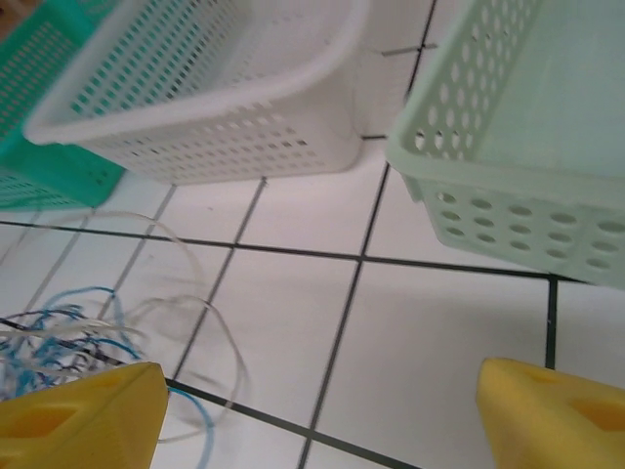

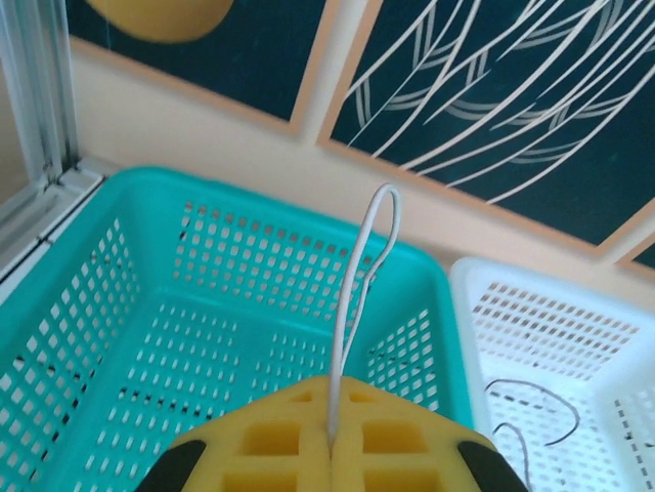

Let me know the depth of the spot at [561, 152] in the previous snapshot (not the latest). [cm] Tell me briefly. 21.5cm from the camera.
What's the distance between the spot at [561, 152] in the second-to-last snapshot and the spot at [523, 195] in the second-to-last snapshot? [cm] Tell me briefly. Approximately 11.9cm.
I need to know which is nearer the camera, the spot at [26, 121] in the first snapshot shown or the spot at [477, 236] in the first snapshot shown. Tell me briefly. The spot at [477, 236] in the first snapshot shown is closest.
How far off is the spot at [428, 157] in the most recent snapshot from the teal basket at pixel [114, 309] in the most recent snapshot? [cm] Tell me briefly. ~30.3cm
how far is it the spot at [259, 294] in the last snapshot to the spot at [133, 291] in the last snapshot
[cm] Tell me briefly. Looks like 10.0cm.
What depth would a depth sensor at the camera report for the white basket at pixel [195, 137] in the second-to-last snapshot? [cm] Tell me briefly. The depth is 24.7cm.
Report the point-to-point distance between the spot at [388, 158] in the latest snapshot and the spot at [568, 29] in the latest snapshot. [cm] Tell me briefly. Around 17.4cm.
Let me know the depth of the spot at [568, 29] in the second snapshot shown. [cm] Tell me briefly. 30.4cm from the camera.
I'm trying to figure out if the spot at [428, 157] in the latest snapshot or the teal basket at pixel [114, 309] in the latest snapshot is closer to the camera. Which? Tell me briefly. The teal basket at pixel [114, 309] in the latest snapshot is closest.
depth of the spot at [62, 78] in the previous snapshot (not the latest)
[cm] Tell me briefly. About 30.6cm from the camera.
